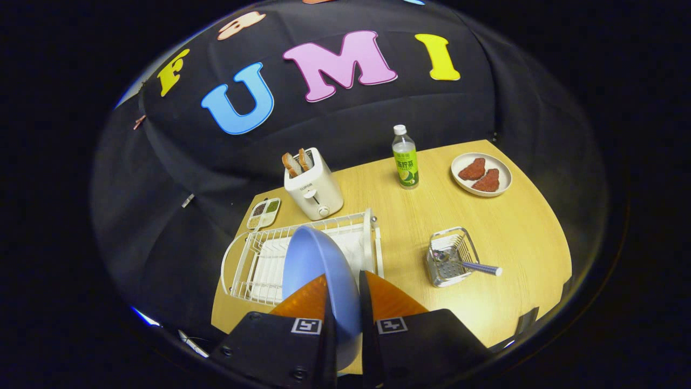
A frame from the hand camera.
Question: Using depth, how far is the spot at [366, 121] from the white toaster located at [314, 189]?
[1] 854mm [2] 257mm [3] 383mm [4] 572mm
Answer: 3

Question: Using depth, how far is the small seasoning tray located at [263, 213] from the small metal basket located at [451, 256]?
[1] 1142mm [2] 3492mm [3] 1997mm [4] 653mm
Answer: 4

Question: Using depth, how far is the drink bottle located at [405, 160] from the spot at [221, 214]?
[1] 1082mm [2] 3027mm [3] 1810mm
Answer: 1

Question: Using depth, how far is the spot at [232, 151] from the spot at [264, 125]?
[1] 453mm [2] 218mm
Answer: 2

